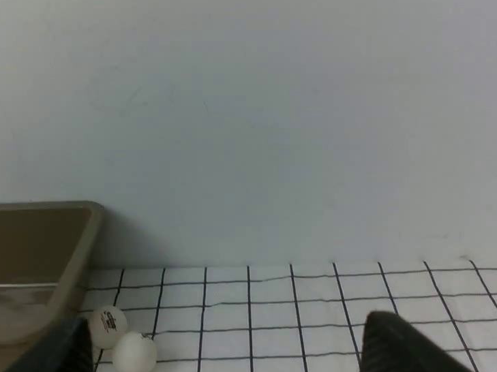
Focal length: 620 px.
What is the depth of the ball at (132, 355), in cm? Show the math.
True size ~ 3.9 cm
Edges: (115, 346), (154, 367)
Size in the image = sqrt((154 - 115)**2 + (367 - 346)**2) = 44 px
Distance = focal length * true size / size in the image = 620 * 3.9 / 44 = 55.0 cm
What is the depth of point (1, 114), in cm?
63.8
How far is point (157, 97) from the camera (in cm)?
60.9
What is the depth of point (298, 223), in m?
0.659
